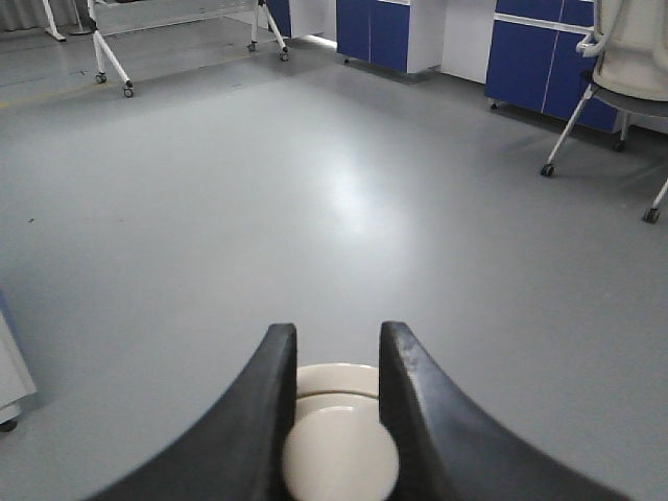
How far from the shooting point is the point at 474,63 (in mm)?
3447

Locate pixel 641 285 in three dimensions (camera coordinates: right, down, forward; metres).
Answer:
(0.998, 0.169, 1.681)

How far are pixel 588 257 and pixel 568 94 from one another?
1.199 metres

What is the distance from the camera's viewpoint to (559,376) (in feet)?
4.495

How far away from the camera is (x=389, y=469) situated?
0.283 ft

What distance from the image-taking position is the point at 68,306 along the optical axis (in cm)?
167.5

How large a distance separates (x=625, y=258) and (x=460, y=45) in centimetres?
217.3

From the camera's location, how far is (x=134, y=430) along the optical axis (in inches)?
49.96

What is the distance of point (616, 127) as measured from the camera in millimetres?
2573

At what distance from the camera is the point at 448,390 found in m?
0.088

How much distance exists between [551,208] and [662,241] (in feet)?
1.322

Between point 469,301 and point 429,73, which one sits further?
point 429,73

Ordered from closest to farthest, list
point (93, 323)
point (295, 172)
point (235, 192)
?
point (93, 323), point (235, 192), point (295, 172)

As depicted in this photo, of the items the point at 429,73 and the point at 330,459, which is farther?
the point at 429,73

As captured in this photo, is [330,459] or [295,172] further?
[295,172]

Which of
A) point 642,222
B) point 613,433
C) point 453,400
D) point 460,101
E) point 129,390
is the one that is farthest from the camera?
point 460,101

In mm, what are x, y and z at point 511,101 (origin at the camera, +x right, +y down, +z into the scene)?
(1019, -748, 2947)

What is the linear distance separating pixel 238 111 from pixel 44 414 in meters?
2.292

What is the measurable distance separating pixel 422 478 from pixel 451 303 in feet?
5.288

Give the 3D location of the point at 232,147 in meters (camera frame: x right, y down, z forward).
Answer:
(-0.534, -0.457, 2.754)

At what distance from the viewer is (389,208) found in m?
2.159

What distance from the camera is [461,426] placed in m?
0.077

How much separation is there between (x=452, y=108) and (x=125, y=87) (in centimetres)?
215.9
